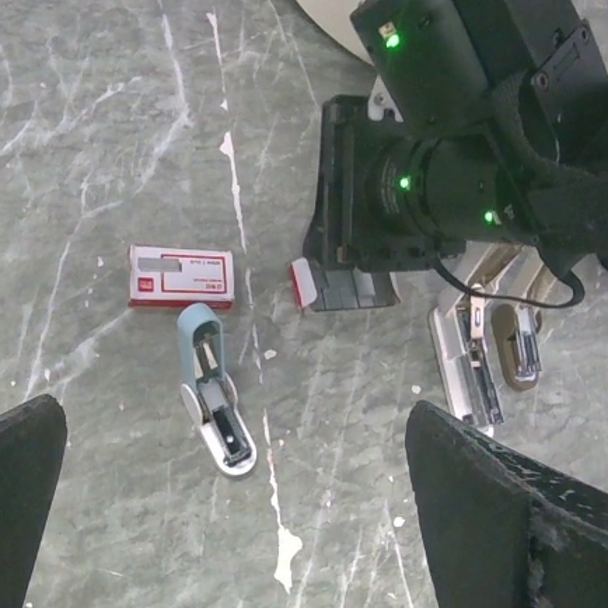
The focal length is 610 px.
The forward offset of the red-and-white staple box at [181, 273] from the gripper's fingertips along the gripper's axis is 20.3 cm.
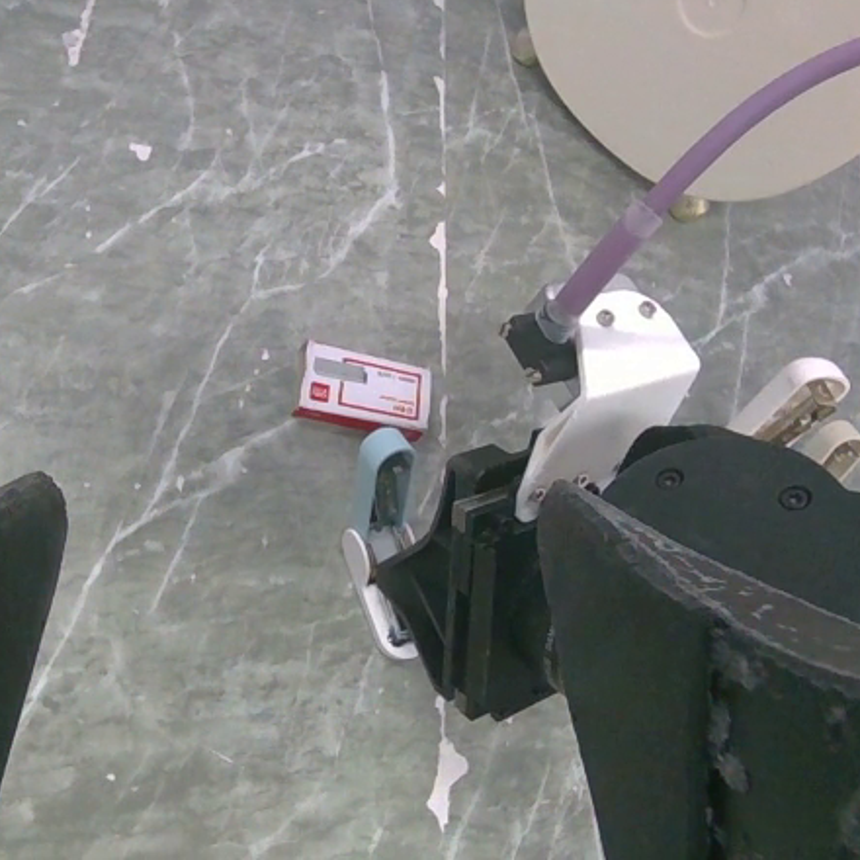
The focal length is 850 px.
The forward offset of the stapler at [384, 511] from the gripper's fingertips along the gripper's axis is 12.4 cm.
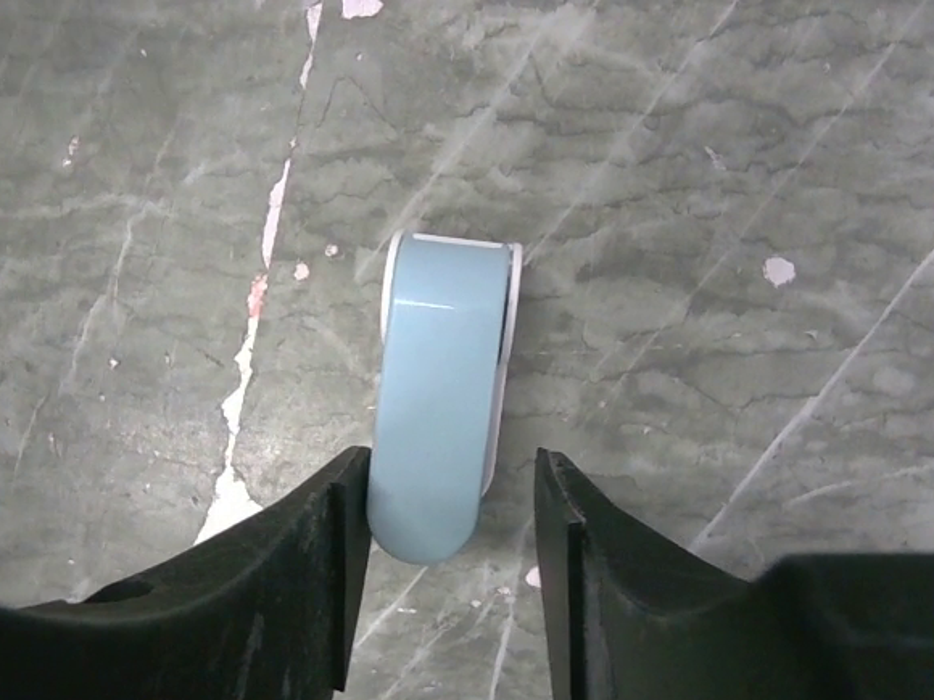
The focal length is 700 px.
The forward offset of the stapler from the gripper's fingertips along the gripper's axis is 0.6 cm.
